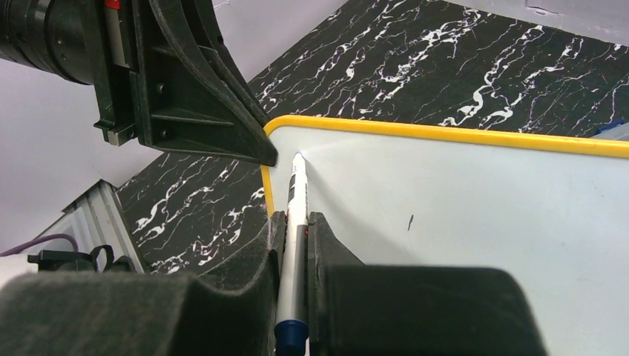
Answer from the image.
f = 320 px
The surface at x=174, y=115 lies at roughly 18.7 cm from the camera.
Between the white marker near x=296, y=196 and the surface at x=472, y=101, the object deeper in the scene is the surface at x=472, y=101.
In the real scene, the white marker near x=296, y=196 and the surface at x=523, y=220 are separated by 11.3 cm, point to point.
